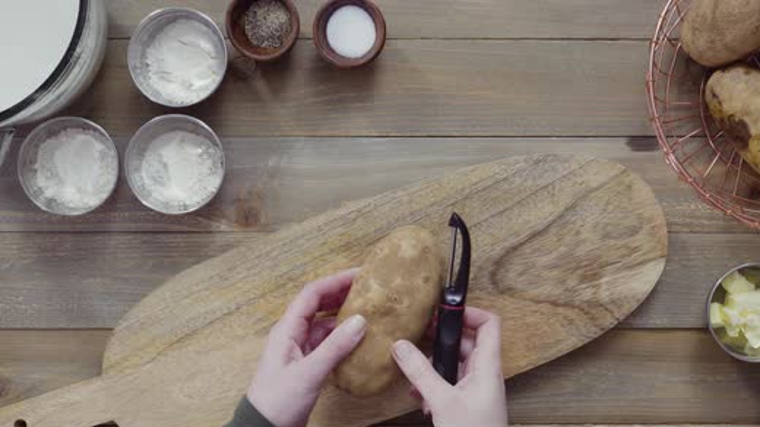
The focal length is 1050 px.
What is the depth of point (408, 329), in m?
0.76
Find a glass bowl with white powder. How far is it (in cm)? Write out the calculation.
Position in the image: (174, 164)
Opposite edges: (126, 151), (224, 177)
Size in the image = √((224 − 126)² + (177 − 151)²) = 101 px
Real size ≈ 8.0 cm
Depth = focal length × real size ÷ size in the image = 1050 × 8.0 ÷ 101 = 83.2 cm
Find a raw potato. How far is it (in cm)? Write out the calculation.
Position in the image: (390, 306)
Opposite edges: (355, 395), (421, 228)
Size in the image = √((421 − 355)² + (395 − 228)²) = 180 px
Real size ≈ 12.9 cm
Depth = focal length × real size ÷ size in the image = 1050 × 12.9 ÷ 180 = 75.2 cm
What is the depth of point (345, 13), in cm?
82.7
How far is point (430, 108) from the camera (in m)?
0.85
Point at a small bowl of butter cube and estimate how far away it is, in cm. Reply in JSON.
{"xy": [756, 313], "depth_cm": 83.0}
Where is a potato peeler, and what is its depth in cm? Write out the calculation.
Position in the image: (453, 304)
Opposite edges: (445, 378), (462, 220)
Size in the image = √((462 − 445)² + (378 − 220)²) = 159 px
Real size ≈ 11.4 cm
Depth = focal length × real size ÷ size in the image = 1050 × 11.4 ÷ 159 = 75.3 cm
